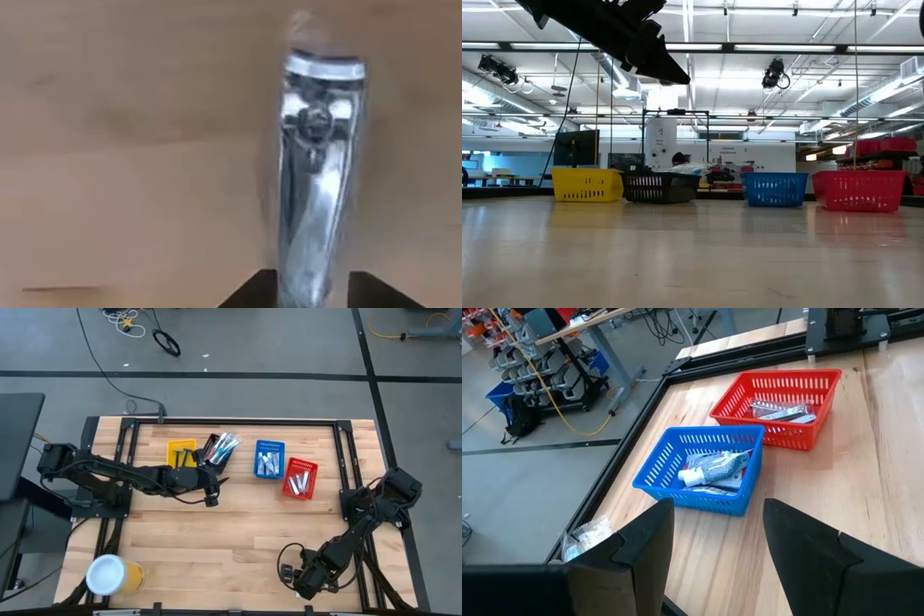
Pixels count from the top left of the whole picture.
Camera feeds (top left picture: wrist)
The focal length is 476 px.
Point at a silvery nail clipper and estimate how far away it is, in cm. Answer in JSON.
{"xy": [312, 240], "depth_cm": 11.0}
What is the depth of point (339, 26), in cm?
8.5
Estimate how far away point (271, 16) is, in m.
0.09
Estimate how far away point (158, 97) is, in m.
0.10
